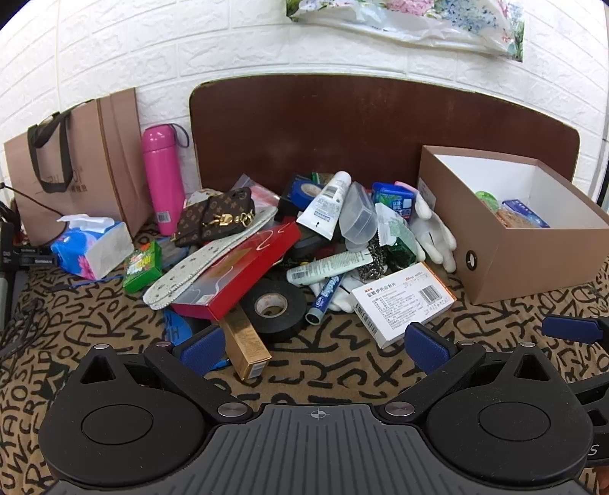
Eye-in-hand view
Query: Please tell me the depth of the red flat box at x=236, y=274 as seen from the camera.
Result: 9.8 in
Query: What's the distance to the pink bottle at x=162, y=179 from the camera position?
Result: 16.6 in
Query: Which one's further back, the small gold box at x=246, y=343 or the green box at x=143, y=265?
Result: The green box
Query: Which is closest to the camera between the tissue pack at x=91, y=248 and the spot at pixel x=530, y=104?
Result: The tissue pack at x=91, y=248
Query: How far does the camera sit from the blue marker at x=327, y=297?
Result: 12.1 in
